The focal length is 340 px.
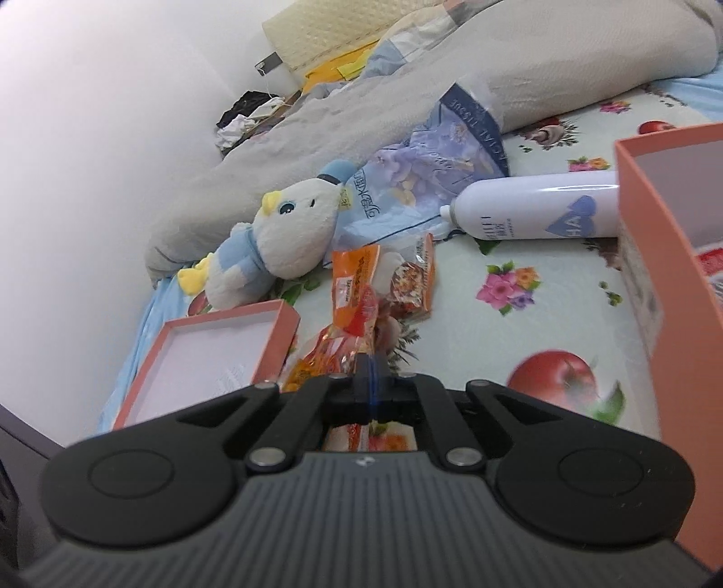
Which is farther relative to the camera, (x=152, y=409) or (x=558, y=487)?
(x=152, y=409)

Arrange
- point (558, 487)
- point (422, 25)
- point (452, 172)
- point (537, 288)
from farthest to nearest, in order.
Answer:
1. point (422, 25)
2. point (452, 172)
3. point (537, 288)
4. point (558, 487)

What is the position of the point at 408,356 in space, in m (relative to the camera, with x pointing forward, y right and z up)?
(0.281, 0.036, -0.067)

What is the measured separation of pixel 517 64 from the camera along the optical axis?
1.261ft

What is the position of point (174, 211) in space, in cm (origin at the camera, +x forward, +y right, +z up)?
(67.4, -44.5, 15.7)

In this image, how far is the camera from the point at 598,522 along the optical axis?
0.105 ft

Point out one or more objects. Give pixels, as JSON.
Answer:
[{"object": "held packets", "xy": [343, 348]}, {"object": "deeper pink box", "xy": [669, 280]}]

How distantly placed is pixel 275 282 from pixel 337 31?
5.240ft

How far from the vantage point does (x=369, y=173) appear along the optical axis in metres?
0.378

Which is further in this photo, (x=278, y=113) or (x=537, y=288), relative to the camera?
(x=278, y=113)

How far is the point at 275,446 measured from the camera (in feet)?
0.197

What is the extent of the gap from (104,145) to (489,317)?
5.010ft

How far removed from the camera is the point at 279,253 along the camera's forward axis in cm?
38.0

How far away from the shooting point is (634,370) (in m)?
0.170

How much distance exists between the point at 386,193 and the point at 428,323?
0.533ft

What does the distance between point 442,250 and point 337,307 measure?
0.410 ft

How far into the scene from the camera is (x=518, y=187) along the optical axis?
10.53 inches

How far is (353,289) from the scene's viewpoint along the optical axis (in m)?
0.345
